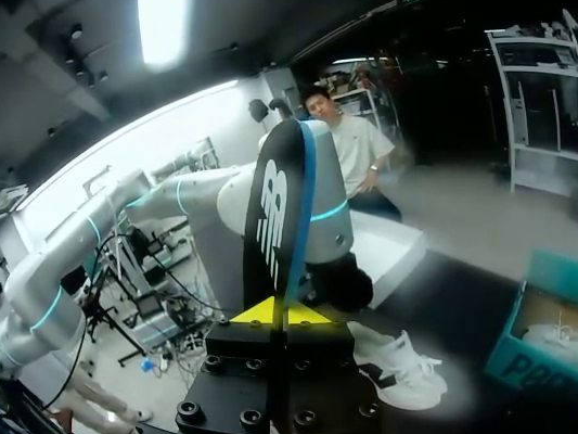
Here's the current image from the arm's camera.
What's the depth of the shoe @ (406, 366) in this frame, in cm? 31
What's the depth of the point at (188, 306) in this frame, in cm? 202
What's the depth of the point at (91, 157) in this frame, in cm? 331
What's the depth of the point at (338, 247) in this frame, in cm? 31
